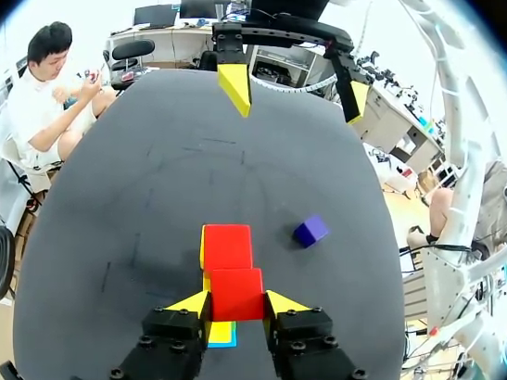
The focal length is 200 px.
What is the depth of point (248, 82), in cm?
11.5
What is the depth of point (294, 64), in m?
1.795
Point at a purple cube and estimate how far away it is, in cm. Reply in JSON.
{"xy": [313, 229], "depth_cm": 24.7}
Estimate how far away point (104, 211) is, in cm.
23.6
